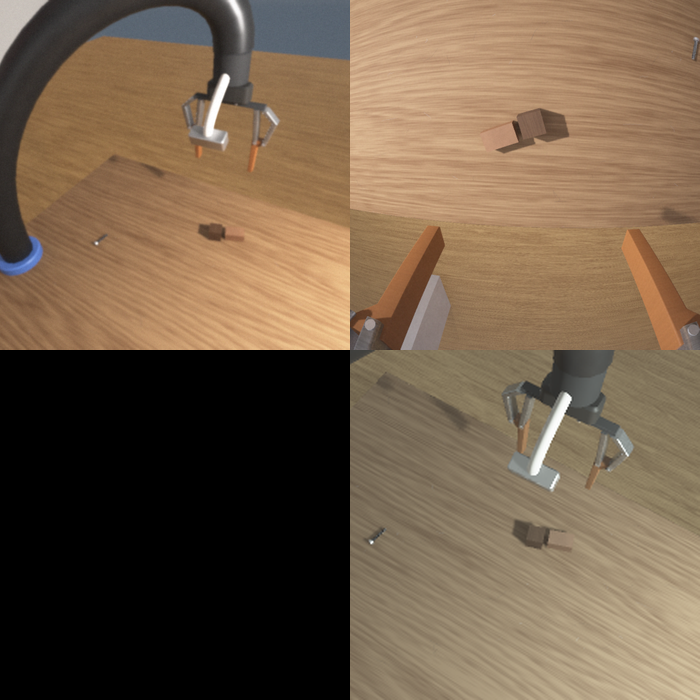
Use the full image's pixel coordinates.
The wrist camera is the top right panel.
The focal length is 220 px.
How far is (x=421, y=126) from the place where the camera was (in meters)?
0.272

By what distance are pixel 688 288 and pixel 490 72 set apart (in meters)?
2.749

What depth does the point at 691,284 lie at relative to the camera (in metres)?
1.714

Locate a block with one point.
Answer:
(499, 136)

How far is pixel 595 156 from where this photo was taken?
280 mm

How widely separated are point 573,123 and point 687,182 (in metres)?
0.219

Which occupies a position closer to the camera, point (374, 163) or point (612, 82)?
point (612, 82)

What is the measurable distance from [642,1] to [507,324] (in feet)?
8.326

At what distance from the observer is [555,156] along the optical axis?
28.2 centimetres

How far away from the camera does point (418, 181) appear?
0.305m

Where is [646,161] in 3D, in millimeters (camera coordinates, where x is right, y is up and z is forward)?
(172, 20, 279)

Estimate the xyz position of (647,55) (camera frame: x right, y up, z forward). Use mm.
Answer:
(155, 154, 222)

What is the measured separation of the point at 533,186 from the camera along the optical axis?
0.301 m

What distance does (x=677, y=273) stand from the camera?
1.616m

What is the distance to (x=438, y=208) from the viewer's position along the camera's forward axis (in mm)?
322

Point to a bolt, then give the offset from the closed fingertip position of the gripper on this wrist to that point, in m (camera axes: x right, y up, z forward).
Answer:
[695,47], offset (0.228, 0.212, 0.093)

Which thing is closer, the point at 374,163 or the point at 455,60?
the point at 455,60

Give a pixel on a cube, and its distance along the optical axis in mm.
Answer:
(531, 124), 240 mm

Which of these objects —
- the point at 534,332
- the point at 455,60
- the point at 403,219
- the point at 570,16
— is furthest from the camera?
the point at 534,332

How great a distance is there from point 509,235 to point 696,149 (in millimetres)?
1317
